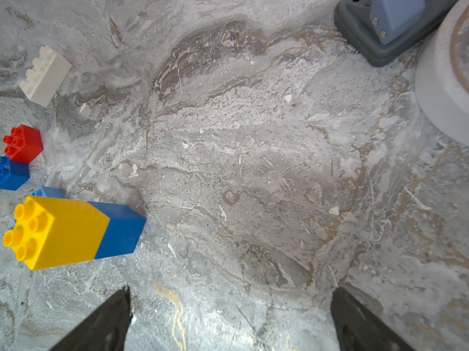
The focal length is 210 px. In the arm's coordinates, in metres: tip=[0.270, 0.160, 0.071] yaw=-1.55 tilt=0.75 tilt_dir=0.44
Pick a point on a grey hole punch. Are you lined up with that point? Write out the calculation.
Grey hole punch: pixel (387, 28)
Where the gripper would land if lowered straight down: (263, 276)
Gap right in the picture: about 0.085 m
Gap up in the picture: about 0.141 m
Picture right, in the arm's axes = (cos(yaw), sin(yaw)) = (cos(-1.55), sin(-1.55)) = (0.021, -1.000)
Picture up, in the arm's axes = (-sin(yaw), cos(yaw)) = (1.000, 0.021)
Move = gap right * picture right + gap up * picture up = 0.085 * (0.021, -1.000) + 0.141 * (1.000, 0.021) = (0.143, -0.082) m
Target = tip + move = (0.270, 0.160) + (0.143, -0.082) = (0.413, 0.078) m
Distance to move = sqrt(0.143^2 + (-0.082)^2) = 0.165 m
Lined up (within 0.02 m)? 0.165 >= 0.02, so no
